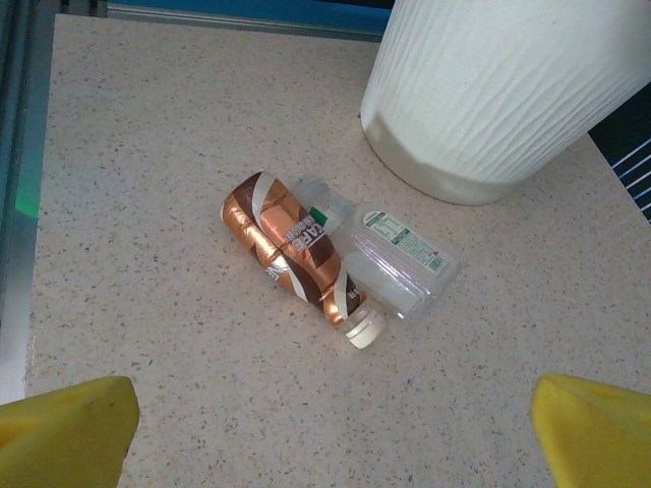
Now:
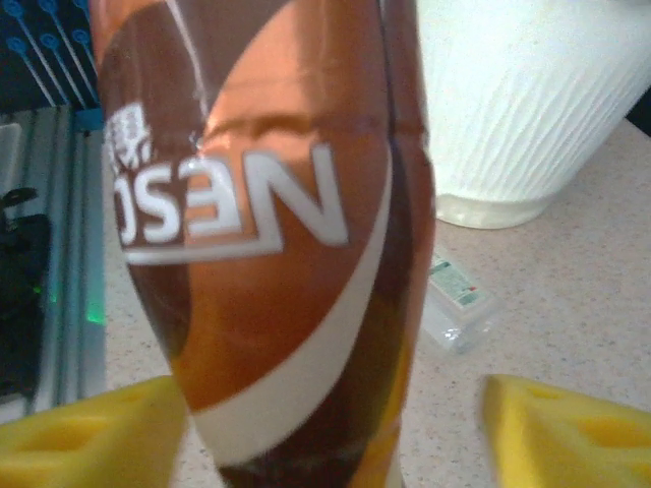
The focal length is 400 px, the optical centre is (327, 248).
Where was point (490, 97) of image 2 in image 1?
[493, 68]
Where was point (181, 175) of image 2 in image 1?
moved
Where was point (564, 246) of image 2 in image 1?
[512, 233]
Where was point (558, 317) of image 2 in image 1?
[495, 295]
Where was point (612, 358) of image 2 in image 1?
[531, 339]
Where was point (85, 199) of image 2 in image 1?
[26, 73]
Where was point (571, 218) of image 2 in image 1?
[523, 209]
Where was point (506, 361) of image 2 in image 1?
[442, 326]
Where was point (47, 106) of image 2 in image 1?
out of view
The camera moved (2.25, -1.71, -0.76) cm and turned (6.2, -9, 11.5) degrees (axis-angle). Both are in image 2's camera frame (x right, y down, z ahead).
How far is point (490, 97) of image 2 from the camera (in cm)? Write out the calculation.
Same point in image 1: (493, 68)
Lens distortion: small
Corrected for the turn = (493, 68) rotated by (-6.2, 9, -11.5) degrees = (524, 71)
Disparity in x = 524 - 490 = 34 px
Pixels from centre = 524 - 327 = 197 px
Depth = (focal length * move right - pixels from centre * move ahead) / disparity = (400 * 2.25 - 197 * (-0.76)) / 34 = (900 - (-149.72)) / 34 = 1049.72 / 34 = 30.9 cm
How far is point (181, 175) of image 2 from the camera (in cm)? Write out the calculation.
Same point in image 1: it moved, so can't triangulate
Depth ~ 5.6 cm
